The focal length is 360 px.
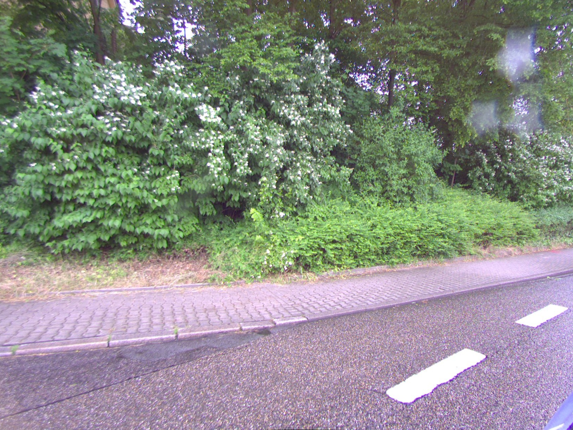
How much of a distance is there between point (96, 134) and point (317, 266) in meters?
4.56

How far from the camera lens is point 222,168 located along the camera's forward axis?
6.67 meters

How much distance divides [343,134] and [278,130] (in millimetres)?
4225

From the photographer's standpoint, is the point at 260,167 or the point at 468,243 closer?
the point at 260,167

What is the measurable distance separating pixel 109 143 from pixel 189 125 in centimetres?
175

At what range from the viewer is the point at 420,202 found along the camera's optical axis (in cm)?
902

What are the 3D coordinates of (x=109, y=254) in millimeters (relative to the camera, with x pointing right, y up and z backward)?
(-3279, -710, -6762)

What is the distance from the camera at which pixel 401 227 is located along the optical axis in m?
8.06

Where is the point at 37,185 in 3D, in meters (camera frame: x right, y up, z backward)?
(-3.98, 0.46, -5.88)

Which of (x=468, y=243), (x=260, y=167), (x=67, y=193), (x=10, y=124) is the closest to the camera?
(x=10, y=124)

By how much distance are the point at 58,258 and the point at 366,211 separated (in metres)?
6.38

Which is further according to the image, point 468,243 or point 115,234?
point 468,243

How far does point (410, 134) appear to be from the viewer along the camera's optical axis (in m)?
9.40

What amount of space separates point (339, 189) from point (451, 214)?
3030mm

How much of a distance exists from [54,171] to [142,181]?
1.31 m

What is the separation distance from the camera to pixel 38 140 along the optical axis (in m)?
5.48

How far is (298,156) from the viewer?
7.37 meters

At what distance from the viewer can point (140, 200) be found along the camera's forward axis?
626cm

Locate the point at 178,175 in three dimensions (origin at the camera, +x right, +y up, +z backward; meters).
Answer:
(-1.84, 0.66, -6.19)

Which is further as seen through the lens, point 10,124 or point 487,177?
point 487,177

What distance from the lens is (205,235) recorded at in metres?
7.45

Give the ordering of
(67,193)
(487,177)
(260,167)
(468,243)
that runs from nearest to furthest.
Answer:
(67,193), (260,167), (468,243), (487,177)

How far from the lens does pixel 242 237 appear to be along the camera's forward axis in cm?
697
